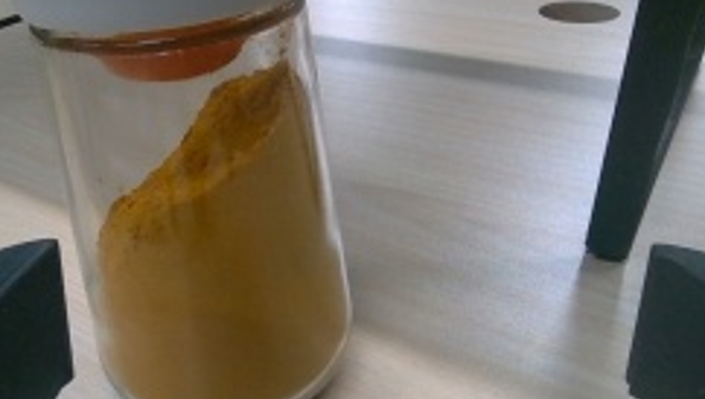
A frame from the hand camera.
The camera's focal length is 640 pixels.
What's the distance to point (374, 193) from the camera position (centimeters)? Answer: 24.0 centimeters
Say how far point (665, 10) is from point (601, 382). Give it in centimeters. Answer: 9.7 centimeters
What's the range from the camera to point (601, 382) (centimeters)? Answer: 16.6 centimeters
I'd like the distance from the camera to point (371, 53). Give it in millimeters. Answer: 358 millimeters
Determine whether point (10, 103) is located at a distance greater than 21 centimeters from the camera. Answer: yep
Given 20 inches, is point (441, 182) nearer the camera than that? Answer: yep
